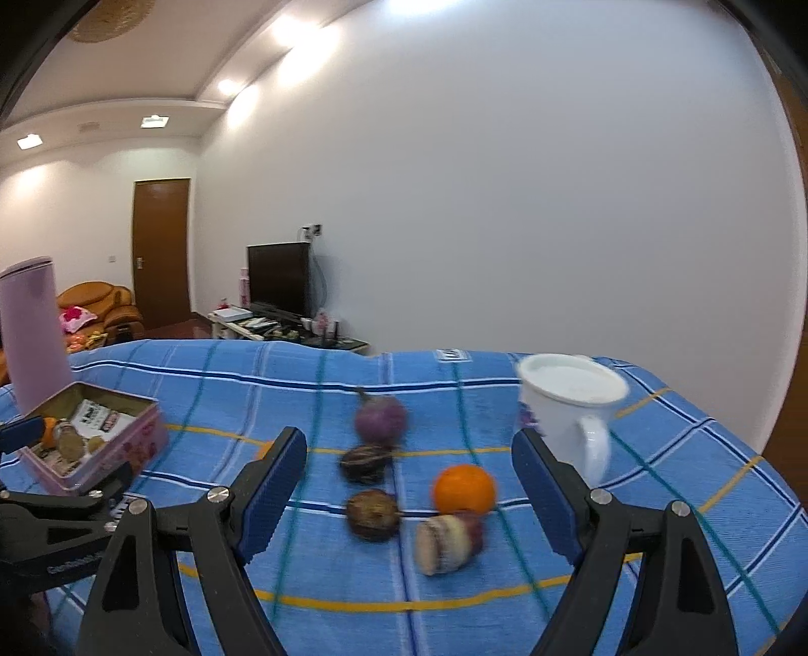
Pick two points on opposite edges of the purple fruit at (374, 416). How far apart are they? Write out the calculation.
Real size ≈ 4.8 cm
Endpoints: (356, 414), (406, 422)
Apparent size = √((406 - 356)² + (422 - 414)²) = 51 px
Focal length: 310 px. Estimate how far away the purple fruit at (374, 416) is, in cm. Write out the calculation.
Depth = focal length × real size / apparent size = 310 × 4.8 / 51 = 29.2 cm
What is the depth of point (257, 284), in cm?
204.3
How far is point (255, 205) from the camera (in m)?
2.170
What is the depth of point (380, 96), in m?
1.271
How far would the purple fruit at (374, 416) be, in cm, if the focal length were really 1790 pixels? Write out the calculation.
Depth = focal length × real size / apparent size = 1790 × 4.8 / 51 = 168.5 cm
